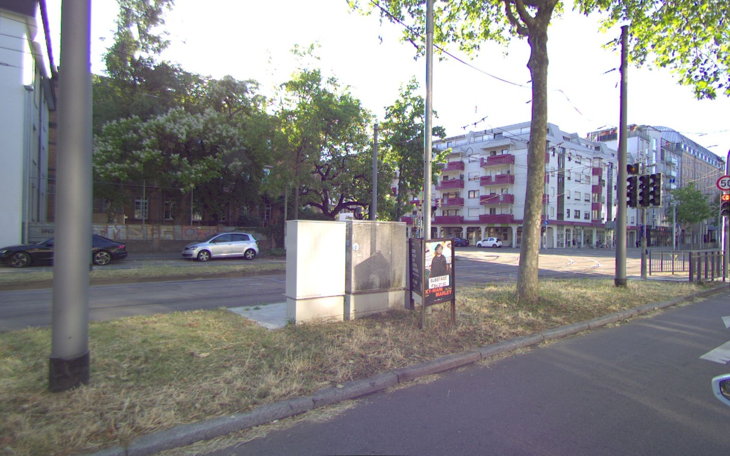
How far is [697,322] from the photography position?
638 cm

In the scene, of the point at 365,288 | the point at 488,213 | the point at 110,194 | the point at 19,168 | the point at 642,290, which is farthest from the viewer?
the point at 488,213

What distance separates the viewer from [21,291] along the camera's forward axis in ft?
29.2

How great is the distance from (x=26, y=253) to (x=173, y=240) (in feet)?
28.5

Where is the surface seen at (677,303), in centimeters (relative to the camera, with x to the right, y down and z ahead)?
(646, 147, 780)

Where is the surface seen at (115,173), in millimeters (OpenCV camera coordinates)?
(-14130, -3113, 20956)

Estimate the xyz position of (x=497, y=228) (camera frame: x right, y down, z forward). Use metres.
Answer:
(20.79, -0.27, 59.82)

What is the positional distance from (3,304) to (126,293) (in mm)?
2117

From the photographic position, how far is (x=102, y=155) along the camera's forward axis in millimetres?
20639

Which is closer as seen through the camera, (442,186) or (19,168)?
(19,168)

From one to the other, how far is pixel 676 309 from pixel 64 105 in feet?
32.7

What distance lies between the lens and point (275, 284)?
10.8 m

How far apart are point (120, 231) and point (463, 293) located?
2284cm

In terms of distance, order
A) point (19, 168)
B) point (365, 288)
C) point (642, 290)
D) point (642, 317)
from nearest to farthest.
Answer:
point (365, 288) < point (642, 317) < point (642, 290) < point (19, 168)

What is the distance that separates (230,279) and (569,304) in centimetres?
930

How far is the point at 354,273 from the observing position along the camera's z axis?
583cm

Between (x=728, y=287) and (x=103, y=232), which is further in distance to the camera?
(x=103, y=232)

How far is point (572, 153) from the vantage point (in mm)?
58042

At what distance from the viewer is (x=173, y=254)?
21.2 metres

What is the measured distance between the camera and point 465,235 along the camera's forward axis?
2521 inches

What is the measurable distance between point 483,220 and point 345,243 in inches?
2165

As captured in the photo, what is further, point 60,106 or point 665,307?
point 665,307

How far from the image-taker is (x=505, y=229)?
194ft
